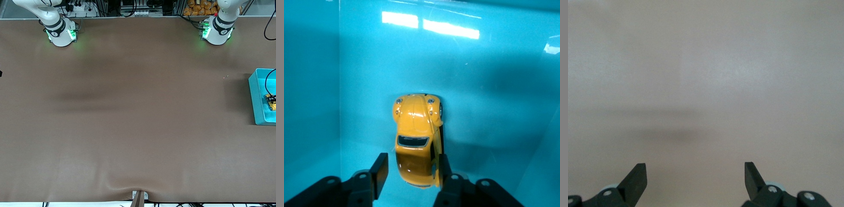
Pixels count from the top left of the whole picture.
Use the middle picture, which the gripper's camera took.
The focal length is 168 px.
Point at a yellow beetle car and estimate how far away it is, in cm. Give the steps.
Position in the image: (415, 138)
Endpoints: (416, 93), (421, 187)
Size in the image = √((421 − 416)² + (187 − 93)²) = 94 px
True size ≈ 9.3 cm
Distance = focal length × true size / size in the image = 168 × 9.3 / 94 = 16.6 cm
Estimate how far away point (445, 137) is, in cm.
18.4
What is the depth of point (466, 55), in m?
0.153
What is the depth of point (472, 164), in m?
0.185
